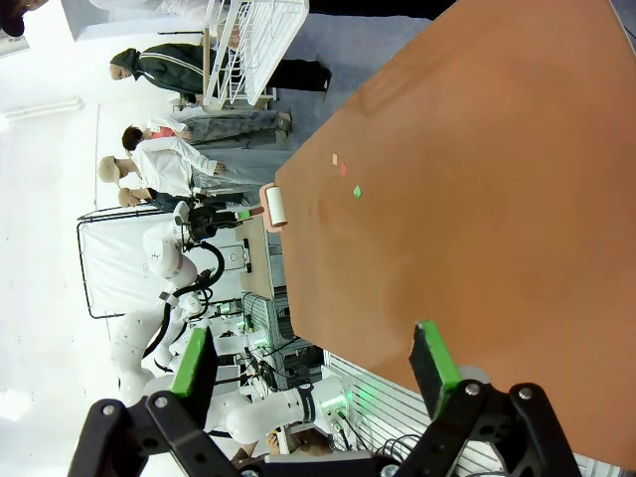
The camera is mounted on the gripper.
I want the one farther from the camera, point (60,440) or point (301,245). point (60,440)
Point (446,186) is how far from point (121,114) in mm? 3416
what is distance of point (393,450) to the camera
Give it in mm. 842
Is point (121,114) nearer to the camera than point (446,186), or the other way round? point (446,186)
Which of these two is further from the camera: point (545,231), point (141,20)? point (141,20)
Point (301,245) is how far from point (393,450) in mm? 696
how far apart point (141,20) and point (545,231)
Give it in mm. 3318
